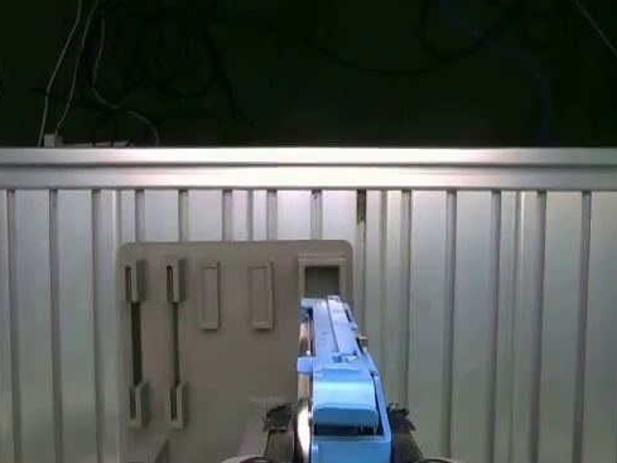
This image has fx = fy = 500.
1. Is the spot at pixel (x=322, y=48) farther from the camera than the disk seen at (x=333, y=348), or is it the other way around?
spot at pixel (x=322, y=48)
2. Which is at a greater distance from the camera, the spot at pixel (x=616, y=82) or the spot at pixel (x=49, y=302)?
spot at pixel (x=616, y=82)
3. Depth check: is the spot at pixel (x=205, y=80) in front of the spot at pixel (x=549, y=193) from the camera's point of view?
No.
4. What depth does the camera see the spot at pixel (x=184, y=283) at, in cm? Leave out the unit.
43.3
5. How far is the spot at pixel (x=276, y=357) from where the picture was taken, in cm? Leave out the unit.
44.1
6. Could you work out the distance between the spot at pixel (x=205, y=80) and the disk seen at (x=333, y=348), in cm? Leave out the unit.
120.3
